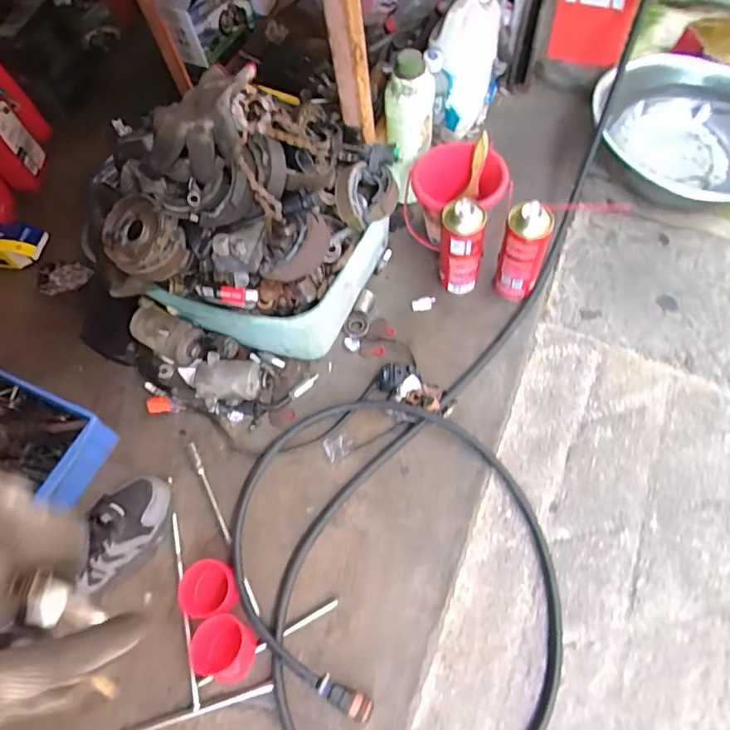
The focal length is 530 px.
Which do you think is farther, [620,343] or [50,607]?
[620,343]

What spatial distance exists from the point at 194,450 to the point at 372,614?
1.167 ft

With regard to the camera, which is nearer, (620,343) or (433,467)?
(433,467)

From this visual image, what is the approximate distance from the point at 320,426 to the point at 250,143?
413 mm

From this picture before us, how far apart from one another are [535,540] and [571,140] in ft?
2.570

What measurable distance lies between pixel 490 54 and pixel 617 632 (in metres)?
1.029

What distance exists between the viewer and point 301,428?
2.683 ft

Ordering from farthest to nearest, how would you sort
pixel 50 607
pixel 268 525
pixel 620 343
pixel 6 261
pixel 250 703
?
pixel 6 261
pixel 620 343
pixel 268 525
pixel 250 703
pixel 50 607

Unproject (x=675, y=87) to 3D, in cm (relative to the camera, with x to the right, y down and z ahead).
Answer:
(60.6, -54.1, 103.0)

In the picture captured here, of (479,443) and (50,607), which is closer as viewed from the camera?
(50,607)

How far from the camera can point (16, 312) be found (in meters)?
1.031

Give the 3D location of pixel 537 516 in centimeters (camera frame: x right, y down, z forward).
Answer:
(24.4, 21.5, 74.9)

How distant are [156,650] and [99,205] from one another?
645mm

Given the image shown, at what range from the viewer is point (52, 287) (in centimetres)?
100.7

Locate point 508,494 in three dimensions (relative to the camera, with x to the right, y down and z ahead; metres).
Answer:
(0.205, 0.186, 0.757)

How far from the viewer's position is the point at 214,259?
701 millimetres

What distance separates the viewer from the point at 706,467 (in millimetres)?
786

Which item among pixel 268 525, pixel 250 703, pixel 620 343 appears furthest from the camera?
pixel 620 343

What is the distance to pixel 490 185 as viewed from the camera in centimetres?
83.6

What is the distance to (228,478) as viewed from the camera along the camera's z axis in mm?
795

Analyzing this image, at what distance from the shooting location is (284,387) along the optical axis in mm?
855

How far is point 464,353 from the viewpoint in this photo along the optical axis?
852mm

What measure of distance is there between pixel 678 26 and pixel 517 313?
947 millimetres
